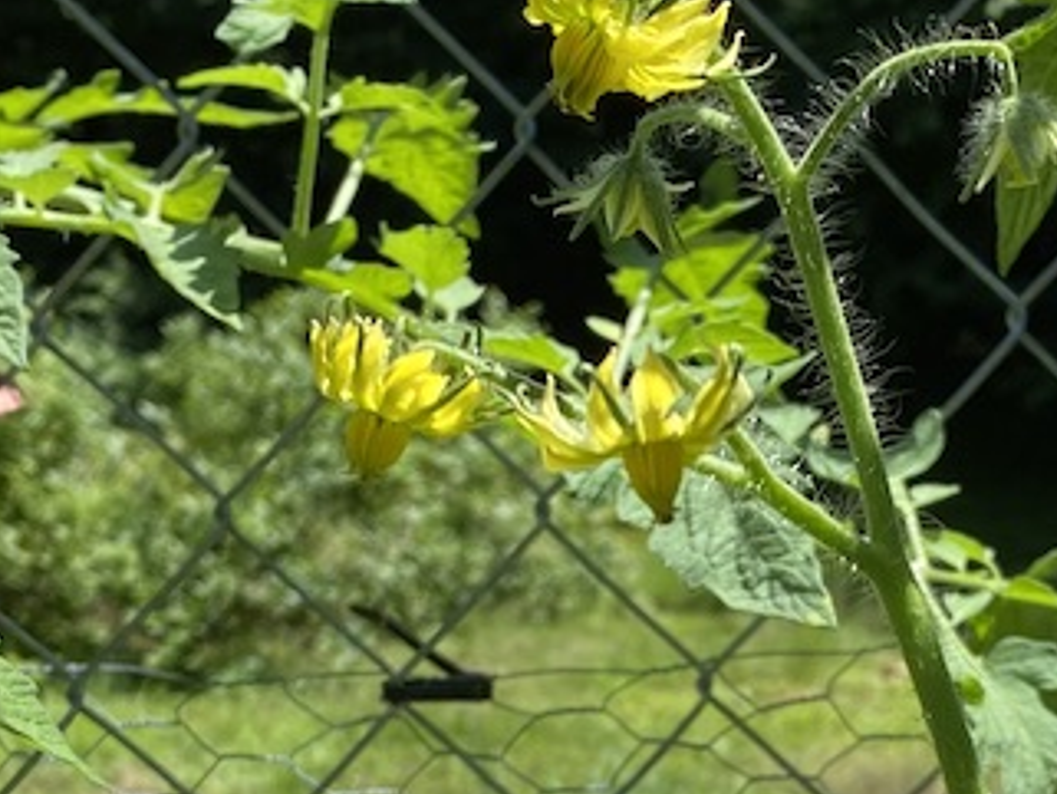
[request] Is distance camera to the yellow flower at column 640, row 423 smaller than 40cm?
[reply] no
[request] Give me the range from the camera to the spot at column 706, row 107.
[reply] 51.0cm
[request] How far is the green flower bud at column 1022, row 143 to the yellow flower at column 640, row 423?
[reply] 6.4cm
